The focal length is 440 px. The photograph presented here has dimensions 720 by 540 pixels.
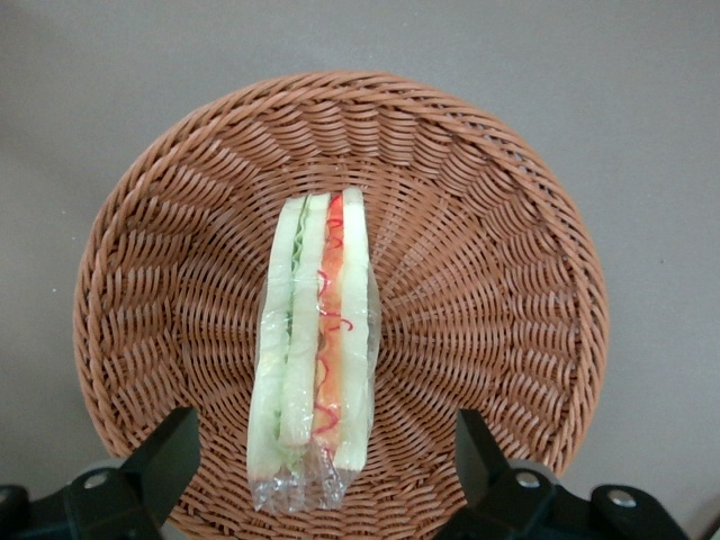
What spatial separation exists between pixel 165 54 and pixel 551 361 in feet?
0.972

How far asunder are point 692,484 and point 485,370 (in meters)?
0.184

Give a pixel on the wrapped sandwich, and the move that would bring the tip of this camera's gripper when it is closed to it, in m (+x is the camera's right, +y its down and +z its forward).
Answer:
(315, 360), offset (-0.008, -0.016, 0.022)

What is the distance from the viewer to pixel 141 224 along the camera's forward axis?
0.238m

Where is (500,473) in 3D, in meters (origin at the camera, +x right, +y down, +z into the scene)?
(0.035, 0.050, 0.111)

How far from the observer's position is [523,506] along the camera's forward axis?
94 mm

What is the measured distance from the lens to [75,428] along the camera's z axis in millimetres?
305

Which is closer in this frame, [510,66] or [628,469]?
[510,66]

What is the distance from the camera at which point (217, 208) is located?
0.883 ft

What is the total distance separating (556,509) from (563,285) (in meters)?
0.163

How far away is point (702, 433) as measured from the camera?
0.307 m

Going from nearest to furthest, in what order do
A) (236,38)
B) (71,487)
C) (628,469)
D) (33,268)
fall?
1. (71,487)
2. (236,38)
3. (33,268)
4. (628,469)

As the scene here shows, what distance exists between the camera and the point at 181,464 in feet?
0.438

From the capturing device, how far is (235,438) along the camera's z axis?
0.292 meters

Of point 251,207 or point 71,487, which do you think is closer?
point 71,487

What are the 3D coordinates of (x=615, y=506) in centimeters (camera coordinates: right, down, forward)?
(5.4, 4.9, 9.2)

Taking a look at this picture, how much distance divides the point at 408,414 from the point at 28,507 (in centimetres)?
22.1

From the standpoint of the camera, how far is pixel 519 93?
0.270 m
